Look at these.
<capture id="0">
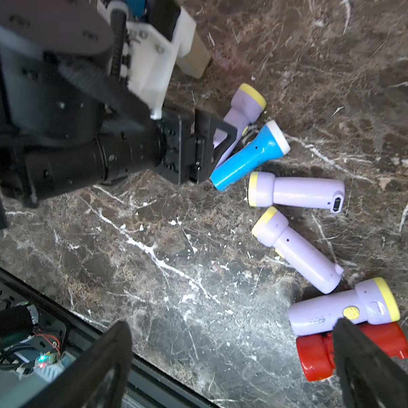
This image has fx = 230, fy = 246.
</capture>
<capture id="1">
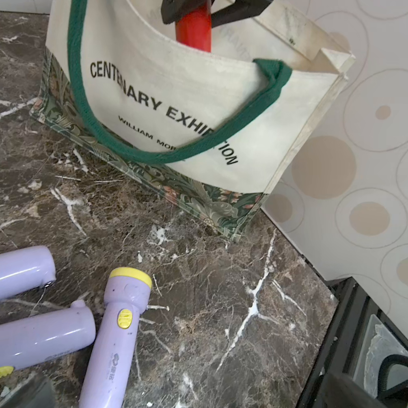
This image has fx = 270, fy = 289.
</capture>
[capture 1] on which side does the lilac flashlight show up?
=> Left.
